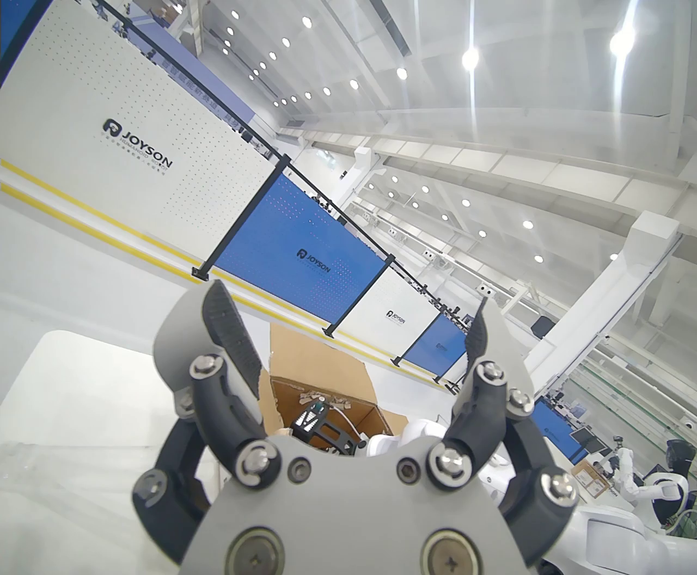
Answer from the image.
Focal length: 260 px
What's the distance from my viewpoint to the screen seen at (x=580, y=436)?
3984 mm.
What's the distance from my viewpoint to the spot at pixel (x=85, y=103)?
1324 mm.
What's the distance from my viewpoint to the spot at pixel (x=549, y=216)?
7502 mm.
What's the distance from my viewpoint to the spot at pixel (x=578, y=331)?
5604 mm.
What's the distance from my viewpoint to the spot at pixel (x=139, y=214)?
1743 mm.
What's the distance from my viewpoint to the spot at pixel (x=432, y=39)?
7123 mm.
